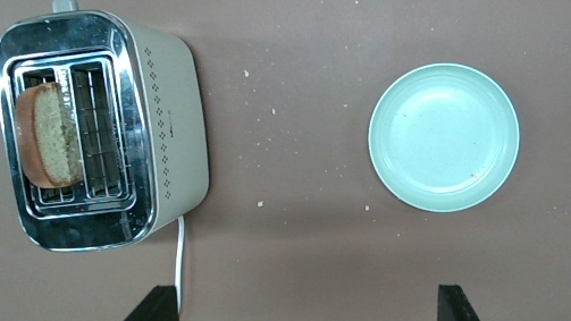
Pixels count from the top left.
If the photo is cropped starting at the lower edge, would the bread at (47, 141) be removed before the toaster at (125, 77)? yes
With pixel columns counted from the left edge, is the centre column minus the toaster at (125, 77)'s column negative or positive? positive
